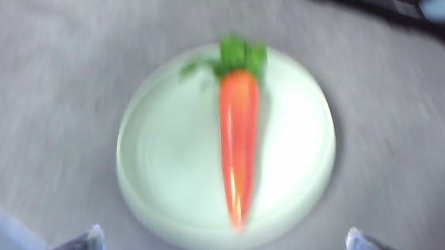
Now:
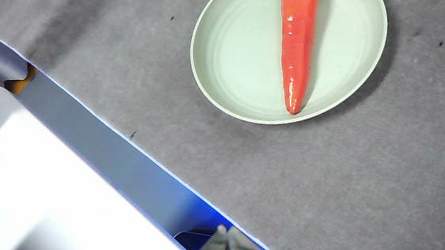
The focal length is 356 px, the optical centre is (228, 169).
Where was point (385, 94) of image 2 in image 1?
[336, 204]
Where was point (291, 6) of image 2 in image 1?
[229, 108]
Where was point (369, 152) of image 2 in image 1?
out of view
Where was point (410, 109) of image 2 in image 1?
[364, 222]
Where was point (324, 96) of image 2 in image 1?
[270, 208]
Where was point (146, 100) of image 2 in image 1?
[65, 208]
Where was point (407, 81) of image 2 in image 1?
[358, 188]
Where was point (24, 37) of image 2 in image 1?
out of view
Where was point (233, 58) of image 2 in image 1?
[167, 158]
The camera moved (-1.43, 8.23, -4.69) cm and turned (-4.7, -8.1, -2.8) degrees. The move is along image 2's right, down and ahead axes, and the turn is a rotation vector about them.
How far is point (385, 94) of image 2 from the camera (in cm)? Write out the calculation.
Same point in image 1: (336, 204)
Lens distortion: small
Without the rotation = (336, 204) rotated by (4.7, 8.1, 2.8) degrees = (392, 183)
Shift in y = 183 - 94 = 89 px
Pixels from centre = 183 - 169 = 14 px
Depth = (focal length × move down - pixels from centre × move ahead) / shift = (356 × 8.23 - 14 × (-4.69)) / 89 = (2929.88 - (-65.66)) / 89 = 2995.54 / 89 = 33.7 cm
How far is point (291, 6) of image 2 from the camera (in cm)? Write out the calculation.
Same point in image 1: (229, 108)
Lens distortion: small
Without the rotation = (229, 108) rotated by (4.7, 8.1, 2.8) degrees = (284, 78)
Shift in y = 78 - 6 = 72 px
Pixels from centre = 78 - 169 = -91 px
Depth = (focal length × move down - pixels from centre × move ahead) / shift = (356 × 8.23 - (-91) × (-4.69)) / 72 = (2929.88 - 426.79) / 72 = 2503.09 / 72 = 34.8 cm
